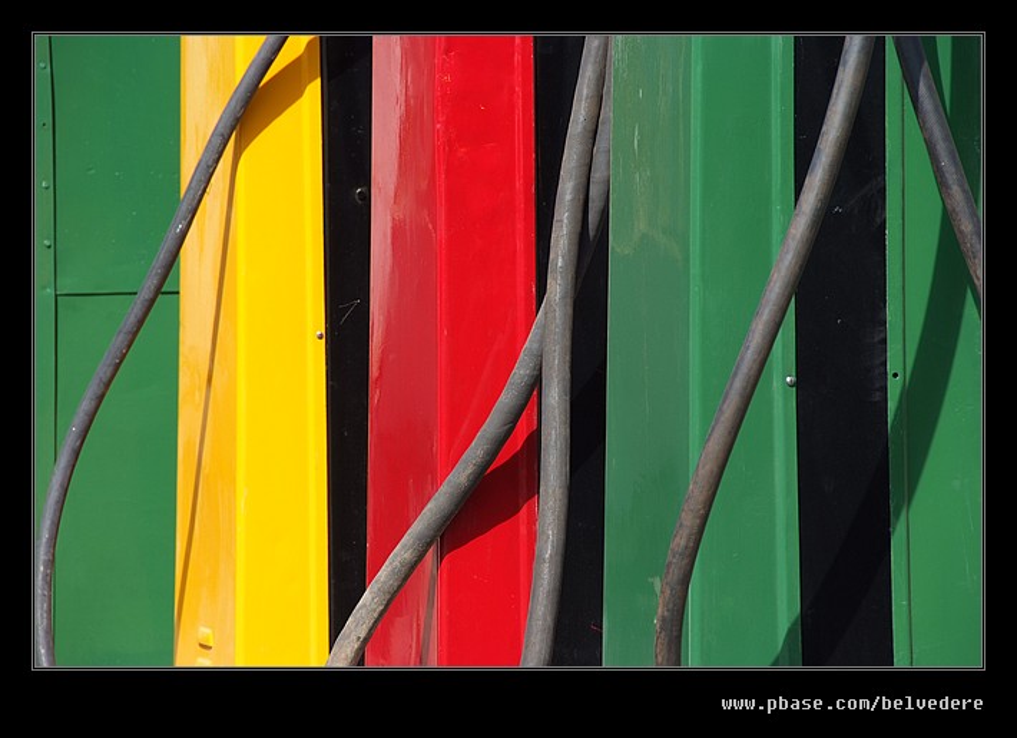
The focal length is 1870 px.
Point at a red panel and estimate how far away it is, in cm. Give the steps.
Location: (453, 337)
Edges: (453, 36), (453, 664)
Apparent size = 664 − 36 = 628 px
Actual size ≈ 64.1 cm
Distance from the camera = focal length × actual size / apparent size = 1870 × 64.1 / 628 = 190.9 cm
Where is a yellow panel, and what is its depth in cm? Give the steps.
Location: (254, 371)
Edges: (254, 36), (254, 664)
Apparent size = 664 − 36 = 628 px
Actual size ≈ 69.4 cm
Distance from the camera = focal length × actual size / apparent size = 1870 × 69.4 / 628 = 206.7 cm
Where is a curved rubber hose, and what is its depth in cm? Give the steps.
Location: (758, 346)
Edges: (655, 655), (865, 36)
Apparent size = √((865 − 655)² + (655 − 36)²) = 654 px
Actual size ≈ 54.7 cm
Distance from the camera = focal length × actual size / apparent size = 1870 × 54.7 / 654 = 156.4 cm
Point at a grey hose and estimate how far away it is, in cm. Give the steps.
Location: (129, 337)
Edges: (39, 664), (271, 36)
Apparent size = √((271 − 39)² + (664 − 36)²) = 669 px
Actual size ≈ 73.4 cm
Distance from the camera = focal length × actual size / apparent size = 1870 × 73.4 / 669 = 205.2 cm
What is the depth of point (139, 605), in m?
2.764
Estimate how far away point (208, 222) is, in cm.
217.7
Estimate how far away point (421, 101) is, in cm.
193.5
